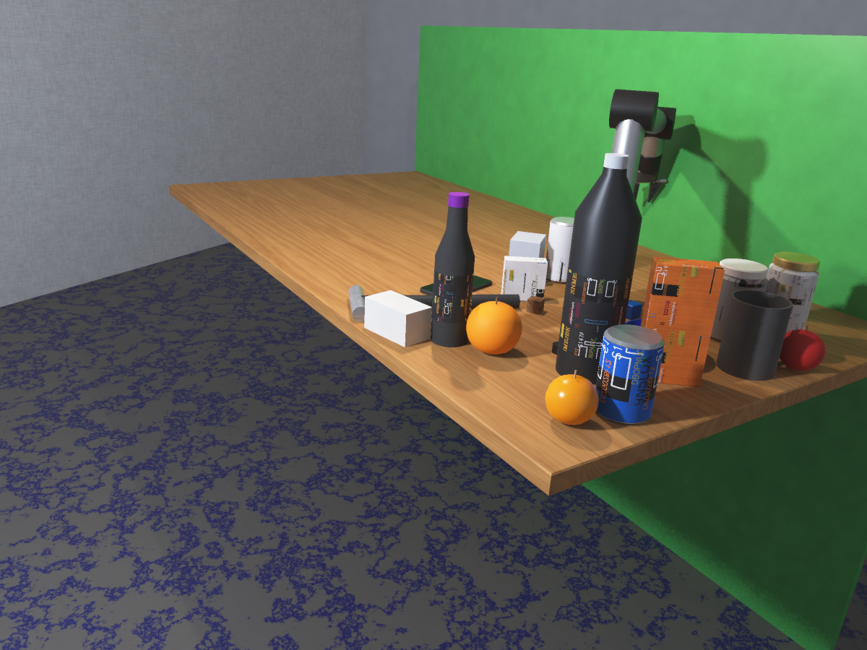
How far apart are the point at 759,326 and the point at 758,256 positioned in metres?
0.526

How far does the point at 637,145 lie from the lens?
1.212 metres

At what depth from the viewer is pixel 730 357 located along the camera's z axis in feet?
3.416

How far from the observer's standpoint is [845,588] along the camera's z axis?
4.653ft

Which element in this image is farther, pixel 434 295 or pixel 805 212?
pixel 805 212

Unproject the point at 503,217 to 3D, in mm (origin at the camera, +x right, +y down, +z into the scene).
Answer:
(192, -292, 1925)

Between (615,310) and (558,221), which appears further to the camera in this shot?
(558,221)

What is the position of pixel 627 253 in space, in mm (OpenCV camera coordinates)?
(254, -94, 928)

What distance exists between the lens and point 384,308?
1.095m

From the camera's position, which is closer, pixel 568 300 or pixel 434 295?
pixel 568 300

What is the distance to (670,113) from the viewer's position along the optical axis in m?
1.482

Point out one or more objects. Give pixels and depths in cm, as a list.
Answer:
- can (559, 248): 138.5 cm
- mug (753, 334): 101.0 cm

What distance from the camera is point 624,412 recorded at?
880 millimetres

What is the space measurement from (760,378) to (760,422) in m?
0.556

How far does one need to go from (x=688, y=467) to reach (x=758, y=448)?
209mm

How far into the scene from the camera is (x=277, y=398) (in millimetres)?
2438

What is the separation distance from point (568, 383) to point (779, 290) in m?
0.508

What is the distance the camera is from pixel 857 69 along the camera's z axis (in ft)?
4.084
